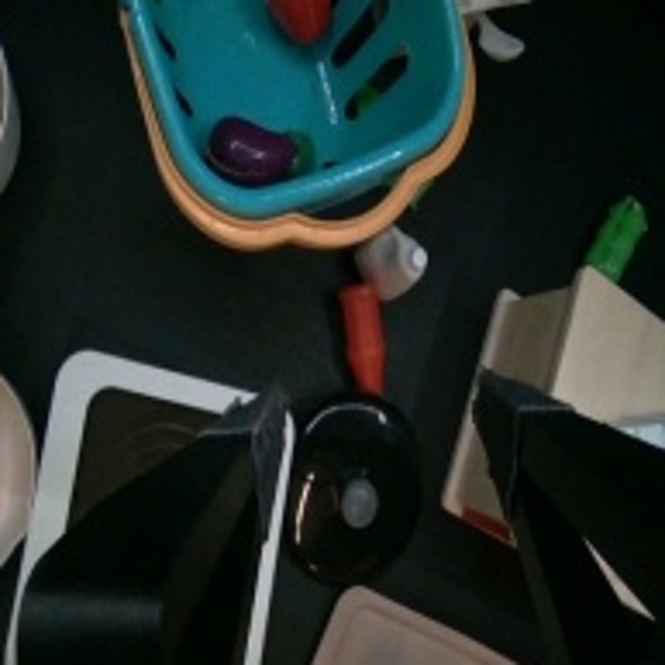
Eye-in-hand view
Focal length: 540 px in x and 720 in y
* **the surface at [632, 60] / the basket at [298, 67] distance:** 34.7 cm
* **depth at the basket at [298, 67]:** 43.2 cm
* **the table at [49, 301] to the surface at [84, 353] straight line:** 4.9 cm
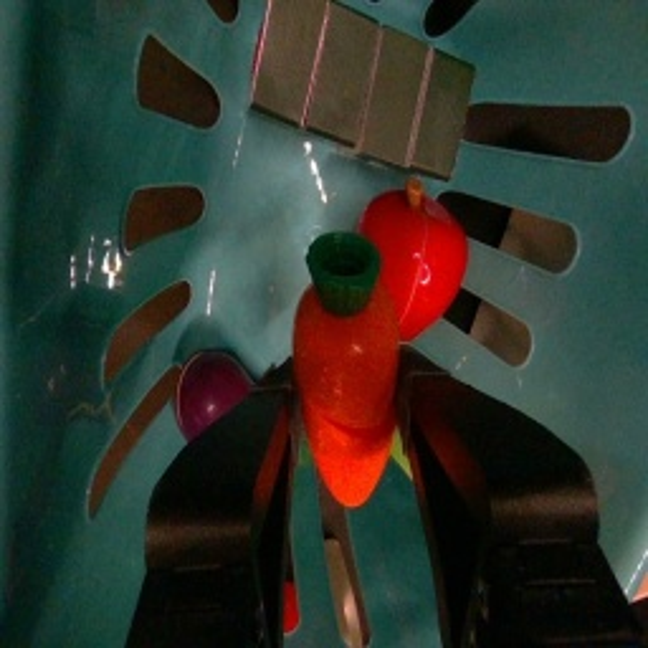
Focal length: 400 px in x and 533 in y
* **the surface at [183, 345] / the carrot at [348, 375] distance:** 11.5 cm
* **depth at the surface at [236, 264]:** 19.8 cm
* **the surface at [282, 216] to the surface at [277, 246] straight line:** 1.2 cm
